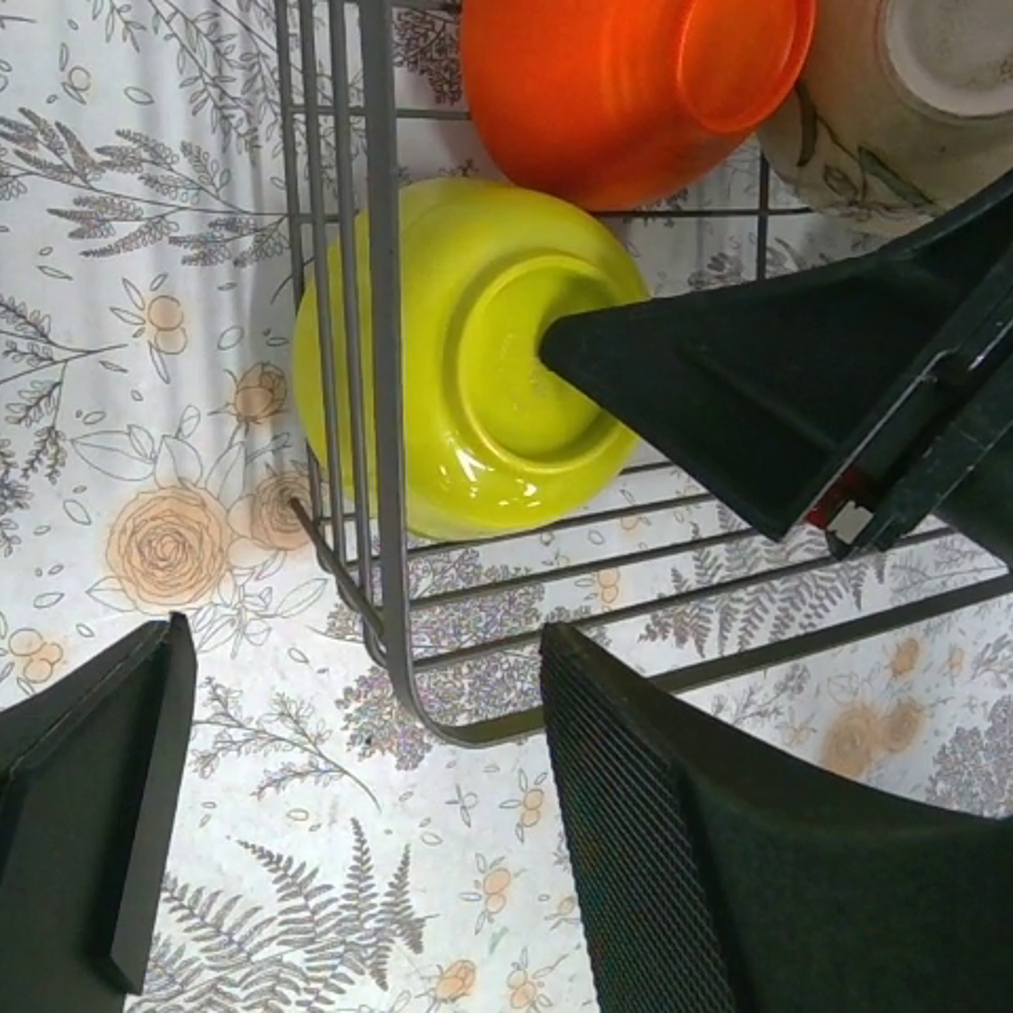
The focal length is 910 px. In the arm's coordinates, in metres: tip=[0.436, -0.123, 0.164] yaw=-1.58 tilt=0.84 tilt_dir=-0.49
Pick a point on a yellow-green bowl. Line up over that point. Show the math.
Yellow-green bowl: at (515, 262)
Where the gripper would land: (146, 509)
Error right in the picture: about 0.077 m
Error up in the picture: about 0.070 m
Picture right, in the arm's axes = (cos(yaw), sin(yaw)) = (cos(-1.58), sin(-1.58)) = (-0.009, -1.000)
Picture up, in the arm's axes = (-sin(yaw), cos(yaw)) = (1.000, -0.009)
Move = error right * picture right + error up * picture up = 0.077 * (-0.009, -1.000) + 0.070 * (1.000, -0.009) = (0.069, -0.078) m
Goal = tip + move = (0.436, -0.123) + (0.069, -0.078) = (0.505, -0.201) m
Length of the move = sqrt(0.069^2 + (-0.078)^2) = 0.104 m
Lined up before the move (within 0.02 m)? 0.104 >= 0.02, so no
